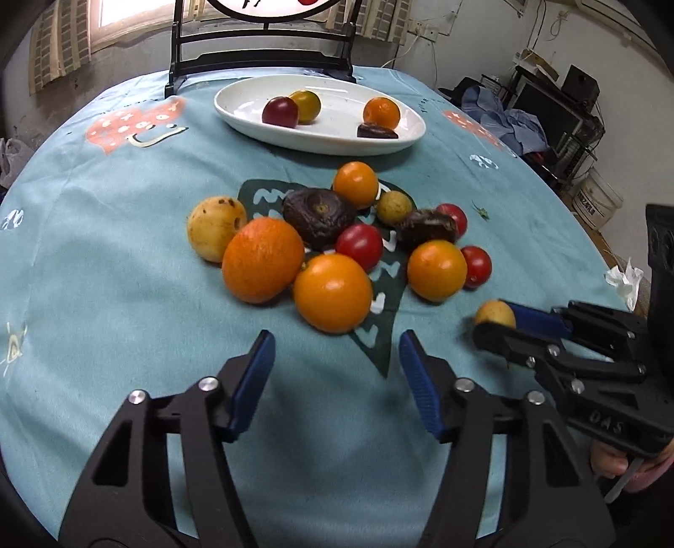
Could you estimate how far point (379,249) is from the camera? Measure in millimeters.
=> 150 mm from the camera.
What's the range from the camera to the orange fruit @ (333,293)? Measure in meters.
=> 0.113 m.
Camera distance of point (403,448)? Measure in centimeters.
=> Its depth is about 10.0 cm.
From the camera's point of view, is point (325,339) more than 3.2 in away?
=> yes
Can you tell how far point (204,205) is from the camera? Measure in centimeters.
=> About 12.8 cm.
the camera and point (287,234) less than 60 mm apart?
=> no
